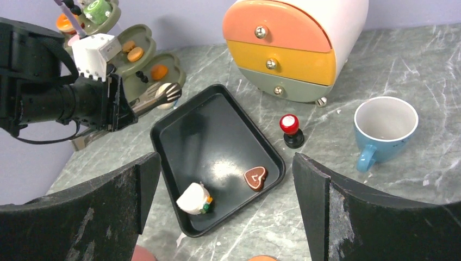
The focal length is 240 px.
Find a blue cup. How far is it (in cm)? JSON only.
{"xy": [385, 116], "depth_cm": 39.0}
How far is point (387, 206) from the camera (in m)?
0.062
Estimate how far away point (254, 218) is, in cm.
44.2
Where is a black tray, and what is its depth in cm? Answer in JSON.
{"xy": [210, 142], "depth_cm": 57.5}
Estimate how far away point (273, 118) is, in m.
0.548
